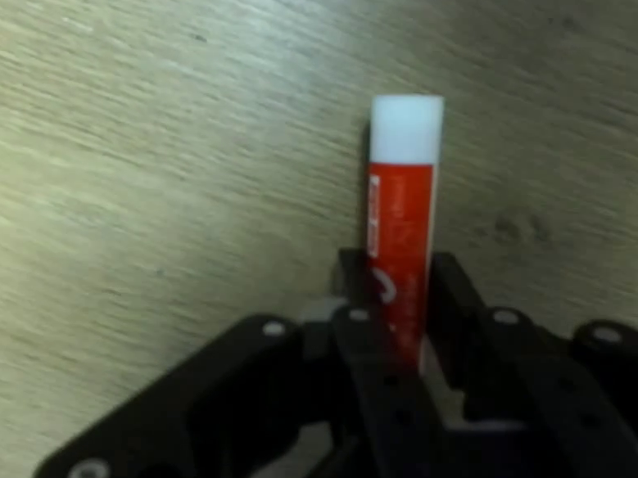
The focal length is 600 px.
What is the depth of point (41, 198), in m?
0.180
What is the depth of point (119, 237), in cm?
18.1
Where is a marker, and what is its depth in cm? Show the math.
Location: (404, 114)
Edges: (368, 226), (431, 231)
Size in the image = sqrt((431 - 368)^2 + (231 - 226)^2) = 63 px
True size ≈ 1.6 cm
Depth = focal length * true size / size in the image = 600 * 1.6 / 63 = 15.2 cm
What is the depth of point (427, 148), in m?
0.152
